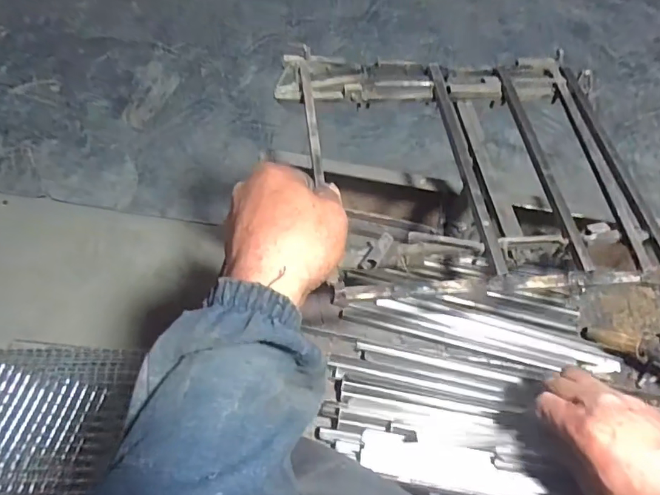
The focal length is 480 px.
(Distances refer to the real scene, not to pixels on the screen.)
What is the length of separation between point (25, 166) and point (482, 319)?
1.04 m

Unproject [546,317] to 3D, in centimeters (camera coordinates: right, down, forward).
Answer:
(22.6, 7.3, 49.7)

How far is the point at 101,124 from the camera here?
3.807 ft

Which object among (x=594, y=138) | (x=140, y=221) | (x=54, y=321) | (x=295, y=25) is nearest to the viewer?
(x=594, y=138)

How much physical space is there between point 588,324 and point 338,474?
1.032 feet

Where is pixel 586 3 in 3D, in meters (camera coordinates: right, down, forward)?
(0.823, -0.783, 1.520)

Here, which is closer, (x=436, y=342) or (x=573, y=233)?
(x=573, y=233)

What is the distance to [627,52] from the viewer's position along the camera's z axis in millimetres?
1402

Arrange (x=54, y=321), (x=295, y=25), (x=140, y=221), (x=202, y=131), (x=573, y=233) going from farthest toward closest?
1. (x=295, y=25)
2. (x=202, y=131)
3. (x=140, y=221)
4. (x=54, y=321)
5. (x=573, y=233)

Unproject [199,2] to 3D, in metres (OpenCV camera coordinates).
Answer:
(-0.379, -0.718, 1.438)

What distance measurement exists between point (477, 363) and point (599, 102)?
108.8cm

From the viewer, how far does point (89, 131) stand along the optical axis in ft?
3.76

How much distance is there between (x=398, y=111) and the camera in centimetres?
120.6

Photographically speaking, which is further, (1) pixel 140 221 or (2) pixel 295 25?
(2) pixel 295 25

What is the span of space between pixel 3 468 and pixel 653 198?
4.299 ft

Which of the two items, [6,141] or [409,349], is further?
[6,141]

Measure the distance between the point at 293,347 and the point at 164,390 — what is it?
0.218 feet

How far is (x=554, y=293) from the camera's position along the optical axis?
0.51 m

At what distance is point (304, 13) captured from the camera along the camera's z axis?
1.39 metres

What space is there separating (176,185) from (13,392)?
0.54m

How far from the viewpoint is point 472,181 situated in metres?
0.41

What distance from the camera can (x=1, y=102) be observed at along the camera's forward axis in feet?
3.88

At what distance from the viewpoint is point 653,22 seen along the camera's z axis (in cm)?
146.2
